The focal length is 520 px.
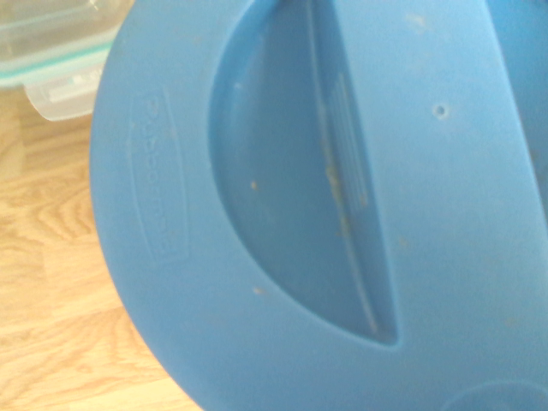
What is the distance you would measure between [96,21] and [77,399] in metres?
0.234

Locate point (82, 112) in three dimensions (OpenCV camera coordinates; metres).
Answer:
(-0.114, -0.052, 0.309)

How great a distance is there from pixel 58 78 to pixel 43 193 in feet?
0.294

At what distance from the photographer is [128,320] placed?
335 mm

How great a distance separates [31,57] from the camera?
0.290 metres

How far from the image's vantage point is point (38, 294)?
1.108 ft

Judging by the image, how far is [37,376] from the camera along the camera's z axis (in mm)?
330

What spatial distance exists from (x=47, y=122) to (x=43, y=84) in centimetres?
6.8

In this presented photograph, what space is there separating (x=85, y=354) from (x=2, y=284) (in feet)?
0.233

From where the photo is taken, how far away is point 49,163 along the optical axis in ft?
1.155

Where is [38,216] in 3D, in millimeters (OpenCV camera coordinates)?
(-156, 10, 346)

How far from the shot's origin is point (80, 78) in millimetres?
299

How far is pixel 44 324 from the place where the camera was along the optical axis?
335 millimetres

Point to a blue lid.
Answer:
(342, 215)

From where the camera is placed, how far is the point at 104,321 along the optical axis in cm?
33.5
